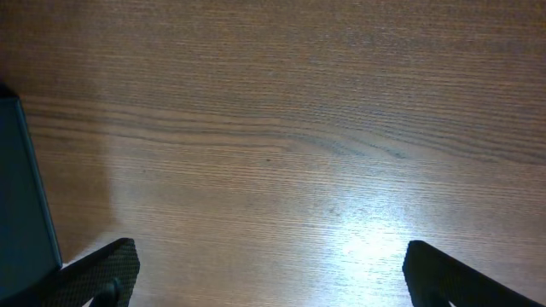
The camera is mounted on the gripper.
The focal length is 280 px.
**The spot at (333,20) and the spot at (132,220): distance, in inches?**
~9.9 in

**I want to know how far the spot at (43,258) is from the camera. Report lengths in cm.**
~26.8 cm

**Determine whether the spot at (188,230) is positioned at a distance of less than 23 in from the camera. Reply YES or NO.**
YES

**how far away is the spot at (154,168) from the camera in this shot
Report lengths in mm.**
~249 mm

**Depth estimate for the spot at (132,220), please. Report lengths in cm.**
~26.9 cm

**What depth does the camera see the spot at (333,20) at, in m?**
~0.203 m

